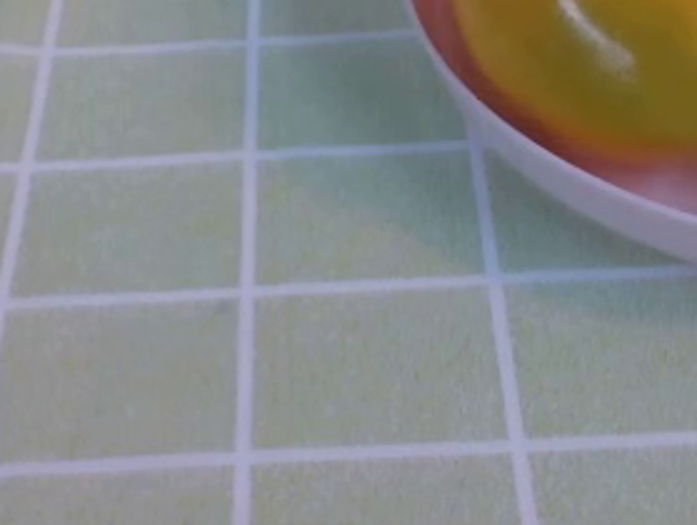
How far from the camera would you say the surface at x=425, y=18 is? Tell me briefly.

Along the camera's viewing axis, the surface at x=425, y=18 is 328 millimetres out.

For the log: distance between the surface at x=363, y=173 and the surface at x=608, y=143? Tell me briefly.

From the surface at x=363, y=173 to the surface at x=608, y=143 it is 55 millimetres.

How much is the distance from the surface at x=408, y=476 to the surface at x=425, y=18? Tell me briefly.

The straight-line distance between the surface at x=408, y=476 and the surface at x=425, y=18 is 113 millimetres.

